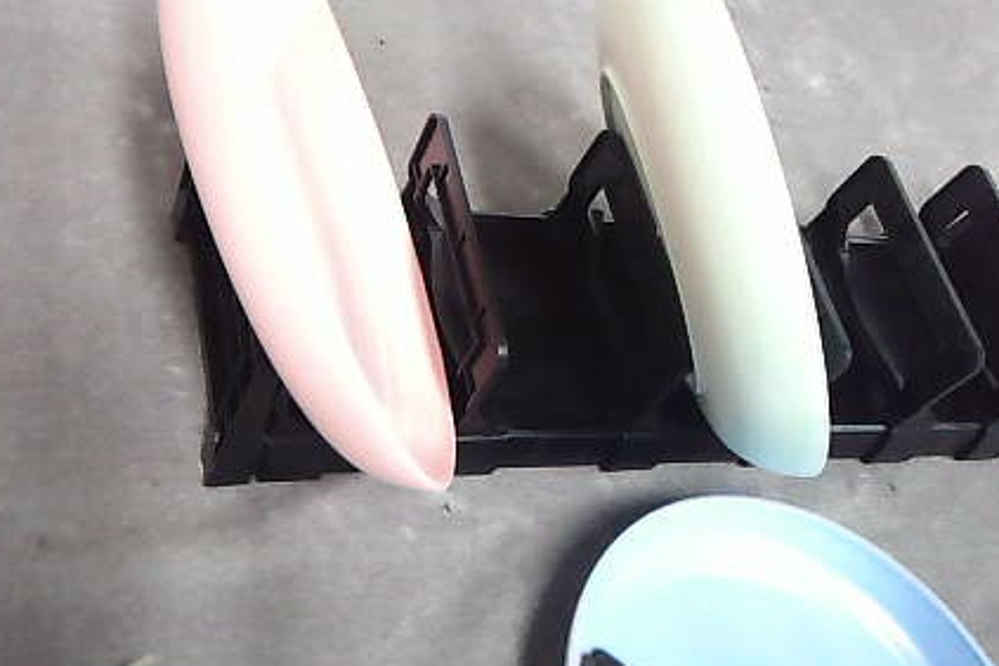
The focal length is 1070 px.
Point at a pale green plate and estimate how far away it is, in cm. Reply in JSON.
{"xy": [716, 194], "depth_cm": 29.9}
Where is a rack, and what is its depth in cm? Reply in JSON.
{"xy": [539, 336], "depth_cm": 44.4}
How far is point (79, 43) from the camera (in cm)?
45.2
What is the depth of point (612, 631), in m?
0.39
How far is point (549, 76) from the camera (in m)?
0.54
